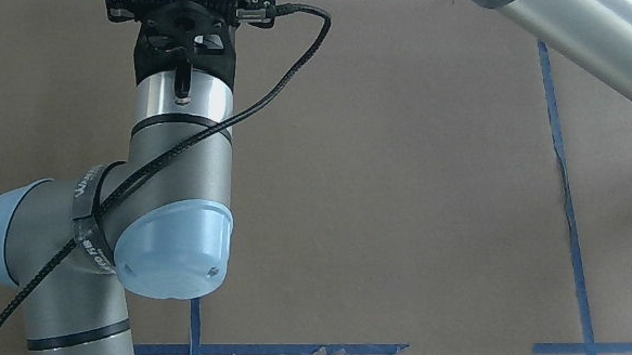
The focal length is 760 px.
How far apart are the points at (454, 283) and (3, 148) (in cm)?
50.0
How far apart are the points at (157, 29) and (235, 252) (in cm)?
34.7
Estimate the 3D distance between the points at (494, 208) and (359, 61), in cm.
21.6
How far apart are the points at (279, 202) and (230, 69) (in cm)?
28.6
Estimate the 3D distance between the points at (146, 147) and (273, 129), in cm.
33.1
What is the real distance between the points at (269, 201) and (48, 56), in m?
0.300
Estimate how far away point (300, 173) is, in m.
0.822
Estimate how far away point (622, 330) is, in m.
0.766
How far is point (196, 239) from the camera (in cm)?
48.6
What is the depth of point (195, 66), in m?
0.549
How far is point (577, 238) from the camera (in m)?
0.797
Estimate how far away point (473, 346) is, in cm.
76.0
